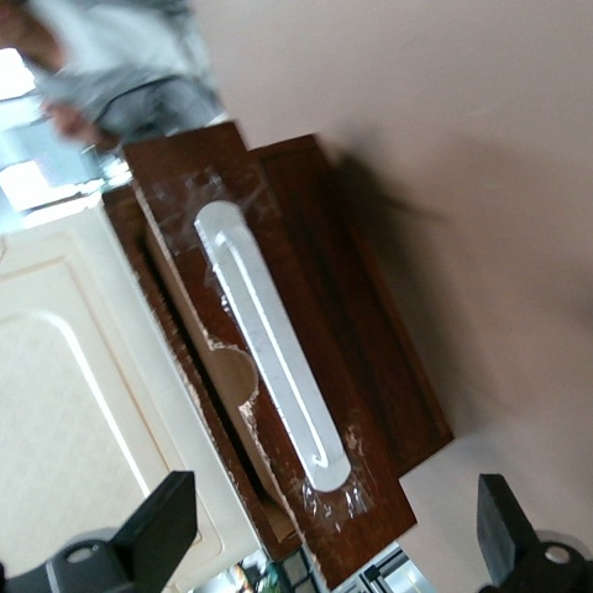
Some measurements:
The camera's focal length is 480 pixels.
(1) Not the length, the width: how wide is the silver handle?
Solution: Around 3 centimeters.
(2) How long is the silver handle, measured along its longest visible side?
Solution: Around 22 centimeters.
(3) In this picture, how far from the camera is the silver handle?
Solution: Around 32 centimeters.
